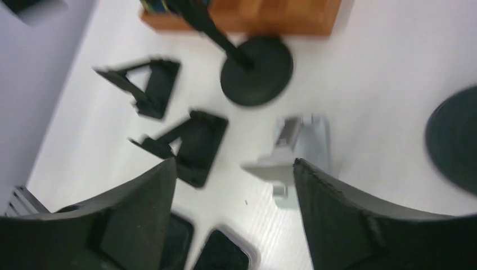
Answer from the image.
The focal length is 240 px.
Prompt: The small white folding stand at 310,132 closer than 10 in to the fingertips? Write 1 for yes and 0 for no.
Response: 1

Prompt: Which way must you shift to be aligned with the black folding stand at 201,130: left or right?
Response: From the hand's current position, the black folding stand at 201,130 is to the left.

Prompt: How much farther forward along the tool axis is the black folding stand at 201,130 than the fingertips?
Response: To be level with the black folding stand at 201,130, the gripper must still advance 6.4 in.

